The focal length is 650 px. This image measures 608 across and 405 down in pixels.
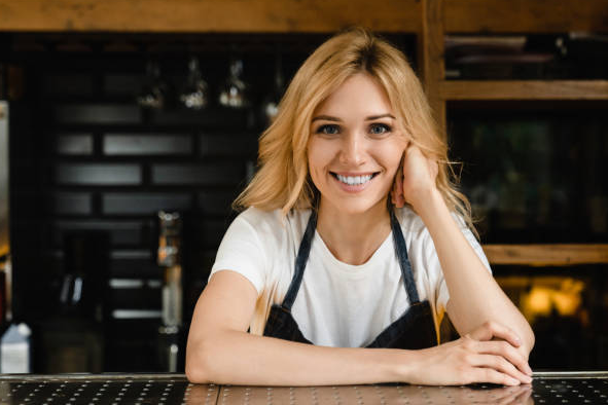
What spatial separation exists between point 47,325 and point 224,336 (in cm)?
168

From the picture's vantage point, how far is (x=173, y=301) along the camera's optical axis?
8.81 ft

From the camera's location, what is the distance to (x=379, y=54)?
1.44 m

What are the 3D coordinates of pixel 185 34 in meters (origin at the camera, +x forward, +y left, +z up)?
(2.10, 0.38, 0.54)

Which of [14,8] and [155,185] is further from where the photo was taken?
[155,185]

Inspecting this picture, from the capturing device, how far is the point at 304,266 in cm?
151

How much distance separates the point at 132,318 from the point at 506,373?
2.29 metres

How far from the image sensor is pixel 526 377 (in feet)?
3.59

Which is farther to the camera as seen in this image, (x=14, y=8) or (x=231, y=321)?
(x=14, y=8)

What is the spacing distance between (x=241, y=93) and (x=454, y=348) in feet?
5.49

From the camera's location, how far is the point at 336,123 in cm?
141

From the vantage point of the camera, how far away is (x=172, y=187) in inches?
121

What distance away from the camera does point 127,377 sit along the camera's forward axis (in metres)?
1.10

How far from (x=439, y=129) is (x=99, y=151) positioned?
1.82m

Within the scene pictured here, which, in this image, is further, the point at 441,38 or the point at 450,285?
the point at 441,38

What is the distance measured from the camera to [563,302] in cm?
248

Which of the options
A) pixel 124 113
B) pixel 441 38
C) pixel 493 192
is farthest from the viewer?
pixel 124 113

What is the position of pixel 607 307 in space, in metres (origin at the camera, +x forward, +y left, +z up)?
(2.42, -1.12, -0.39)

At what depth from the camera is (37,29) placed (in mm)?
2041

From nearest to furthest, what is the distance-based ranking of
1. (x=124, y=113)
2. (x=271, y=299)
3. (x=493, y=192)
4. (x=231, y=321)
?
(x=231, y=321), (x=271, y=299), (x=493, y=192), (x=124, y=113)

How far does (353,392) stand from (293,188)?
629 millimetres

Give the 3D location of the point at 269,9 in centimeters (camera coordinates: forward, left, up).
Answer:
(206, 11, 61)

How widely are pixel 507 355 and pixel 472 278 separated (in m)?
0.24
